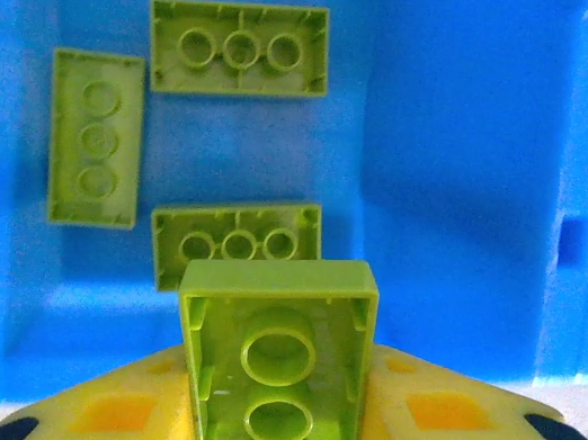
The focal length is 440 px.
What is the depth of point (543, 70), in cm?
10.0
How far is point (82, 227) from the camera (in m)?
0.179
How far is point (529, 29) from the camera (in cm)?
10.4
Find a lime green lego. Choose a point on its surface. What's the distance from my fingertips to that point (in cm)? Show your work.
Where the fingertips would meet: pixel (277, 370), depth ≈ 9.3 cm
Lime green lego: pixel (96, 119), depth ≈ 16.7 cm
Ahead = object depth - fingertip depth = 16.7 - 9.3 = 7.4 cm
Right of the fingertips ≈ -6.8 cm
Down from the fingertips ≈ -6.7 cm
Straight-line distance = √(ahead² + right² + down²) = √(7.4² + (-6.8)² + (-6.7)²) = 12.1 cm
